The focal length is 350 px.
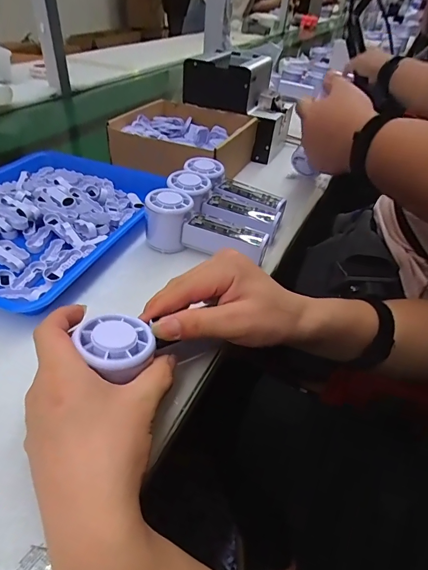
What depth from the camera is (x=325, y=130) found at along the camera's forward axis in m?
0.493

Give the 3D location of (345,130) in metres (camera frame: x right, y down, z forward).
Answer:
(0.159, -0.182, 0.484)

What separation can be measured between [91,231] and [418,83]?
78.6cm

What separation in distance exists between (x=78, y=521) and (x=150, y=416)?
7.2 centimetres

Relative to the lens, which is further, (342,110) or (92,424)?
(342,110)

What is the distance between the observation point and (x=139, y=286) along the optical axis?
41.6 cm

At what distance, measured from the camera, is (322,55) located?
143.2cm

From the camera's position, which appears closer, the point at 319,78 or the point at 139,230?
the point at 139,230

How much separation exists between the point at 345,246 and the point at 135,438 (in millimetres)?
539

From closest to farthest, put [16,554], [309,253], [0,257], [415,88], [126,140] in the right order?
[16,554], [0,257], [126,140], [309,253], [415,88]

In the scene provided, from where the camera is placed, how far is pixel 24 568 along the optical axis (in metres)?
0.171

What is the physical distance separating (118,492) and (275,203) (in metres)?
0.420

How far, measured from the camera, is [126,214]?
1.675 ft

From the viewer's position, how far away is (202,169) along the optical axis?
518mm

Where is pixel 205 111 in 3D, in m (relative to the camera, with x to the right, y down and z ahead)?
(-0.021, -0.308, 0.714)

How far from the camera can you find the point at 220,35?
86.2 cm

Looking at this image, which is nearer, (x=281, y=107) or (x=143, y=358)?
(x=143, y=358)

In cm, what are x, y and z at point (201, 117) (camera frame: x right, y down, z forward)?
(-2.8, -30.0, 71.9)

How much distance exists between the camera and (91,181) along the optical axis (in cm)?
58.1

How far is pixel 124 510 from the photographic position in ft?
0.523

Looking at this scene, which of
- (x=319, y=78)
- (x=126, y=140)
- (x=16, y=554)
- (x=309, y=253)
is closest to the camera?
(x=16, y=554)

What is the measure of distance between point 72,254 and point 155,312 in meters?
0.164
